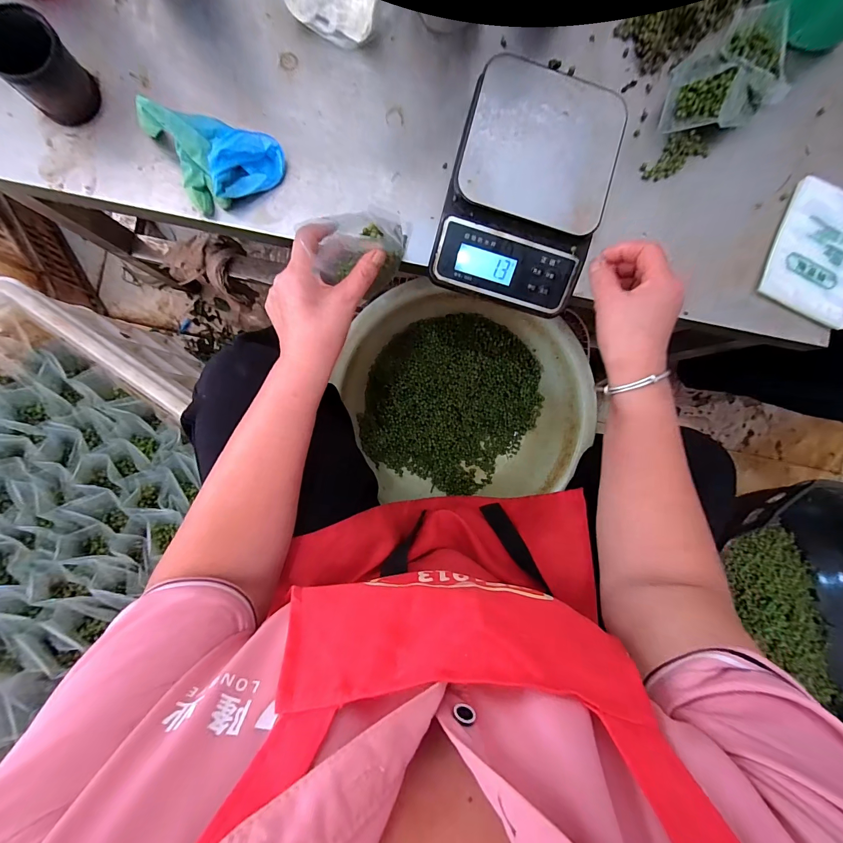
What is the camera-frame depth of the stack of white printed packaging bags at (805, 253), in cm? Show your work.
Opposite edges: (812, 175), (812, 321)
Actual size parallel to the image plane: about 16.4 cm
Apparent size = 321 - 175 = 146 px
Focal length: about 370 px
Depth = focal length * actual size / apparent size = 370 * 16.4 / 146 = 41.6 cm
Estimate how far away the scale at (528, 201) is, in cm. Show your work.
Opposite edges: (561, 71), (496, 301)
Actual size parallel to the image plane: about 24.2 cm
Apparent size = sqrt((561 - 496)^2 + (301 - 71)^2) = 239 px
Depth = focal length * actual size / apparent size = 370 * 24.2 / 239 = 37.5 cm
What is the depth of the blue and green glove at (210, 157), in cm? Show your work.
Opposite edges: (138, 123), (286, 167)
Actual size parallel to the image plane: about 14.9 cm
Apparent size = sqrt((286 - 138)^2 + (167 - 123)^2) = 154 px
Depth = focal length * actual size / apparent size = 370 * 14.9 / 154 = 35.8 cm
